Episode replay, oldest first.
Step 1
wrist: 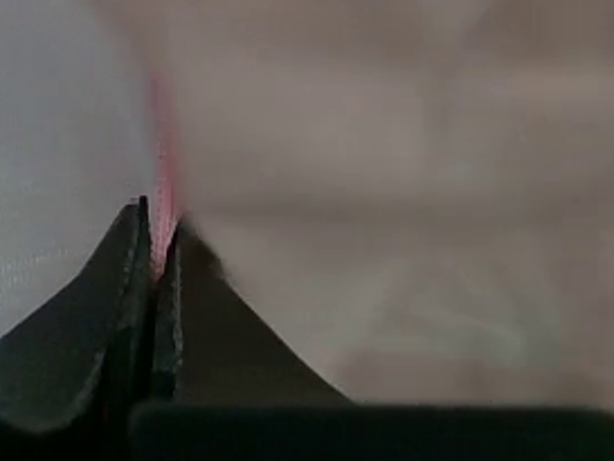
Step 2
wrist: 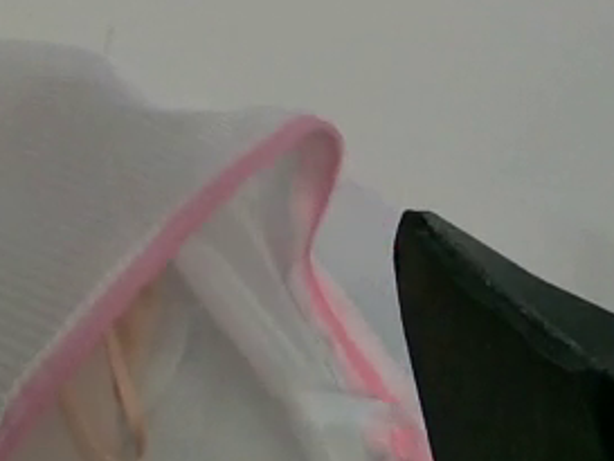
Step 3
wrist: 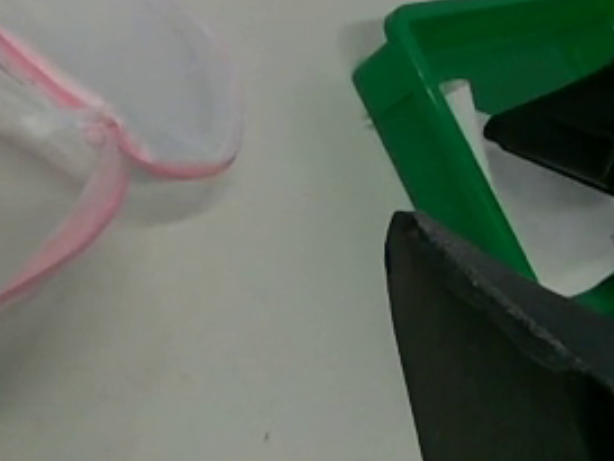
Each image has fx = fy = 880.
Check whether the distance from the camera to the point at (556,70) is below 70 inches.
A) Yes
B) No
A) Yes
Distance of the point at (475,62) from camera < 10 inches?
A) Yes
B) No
B) No
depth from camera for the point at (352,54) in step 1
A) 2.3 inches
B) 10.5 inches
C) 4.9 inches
B) 10.5 inches
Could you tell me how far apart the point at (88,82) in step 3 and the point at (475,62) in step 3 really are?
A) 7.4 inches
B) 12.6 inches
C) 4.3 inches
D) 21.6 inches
B) 12.6 inches
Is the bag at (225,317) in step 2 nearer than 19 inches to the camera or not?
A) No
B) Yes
B) Yes
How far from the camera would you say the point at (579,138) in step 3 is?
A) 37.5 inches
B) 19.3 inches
B) 19.3 inches
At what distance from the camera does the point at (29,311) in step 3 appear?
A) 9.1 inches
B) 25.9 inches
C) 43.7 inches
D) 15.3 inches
D) 15.3 inches
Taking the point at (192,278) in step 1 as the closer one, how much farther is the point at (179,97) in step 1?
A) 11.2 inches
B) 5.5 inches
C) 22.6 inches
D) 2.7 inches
B) 5.5 inches
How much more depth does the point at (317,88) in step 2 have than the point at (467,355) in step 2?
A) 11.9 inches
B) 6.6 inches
A) 11.9 inches
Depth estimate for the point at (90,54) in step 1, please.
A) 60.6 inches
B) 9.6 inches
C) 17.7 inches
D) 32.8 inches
B) 9.6 inches
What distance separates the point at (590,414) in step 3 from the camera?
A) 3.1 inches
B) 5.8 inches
A) 3.1 inches
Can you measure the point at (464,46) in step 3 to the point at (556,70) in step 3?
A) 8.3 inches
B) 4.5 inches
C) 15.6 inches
B) 4.5 inches
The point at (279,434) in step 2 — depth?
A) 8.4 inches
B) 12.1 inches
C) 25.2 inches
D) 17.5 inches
B) 12.1 inches
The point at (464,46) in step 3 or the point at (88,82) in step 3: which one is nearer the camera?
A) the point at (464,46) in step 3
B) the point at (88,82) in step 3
B) the point at (88,82) in step 3
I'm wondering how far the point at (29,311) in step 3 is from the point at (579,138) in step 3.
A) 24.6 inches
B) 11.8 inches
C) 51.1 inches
B) 11.8 inches
